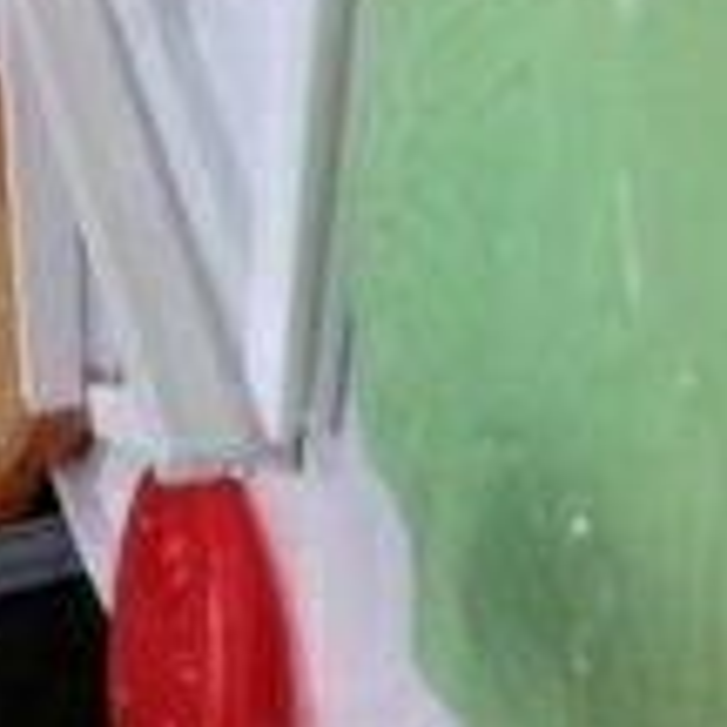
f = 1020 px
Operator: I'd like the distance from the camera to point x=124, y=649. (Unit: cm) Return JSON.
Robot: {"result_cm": 18.0}
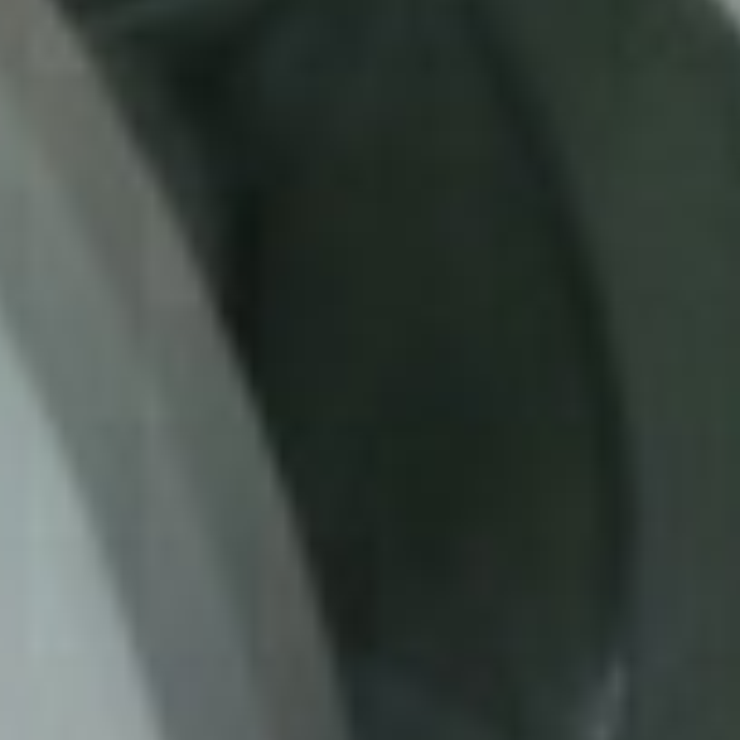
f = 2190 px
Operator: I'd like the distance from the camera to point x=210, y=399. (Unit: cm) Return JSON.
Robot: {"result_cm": 18.2}
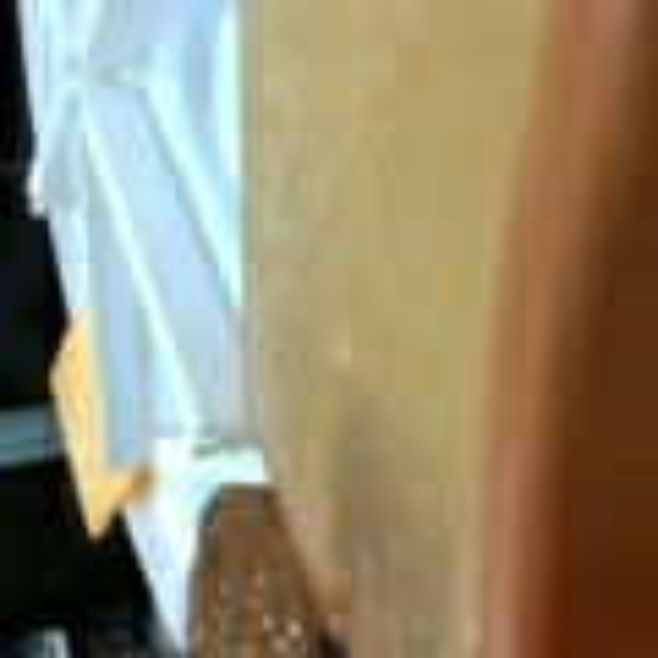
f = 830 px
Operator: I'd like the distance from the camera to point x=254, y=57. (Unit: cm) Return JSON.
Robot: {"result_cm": 9.4}
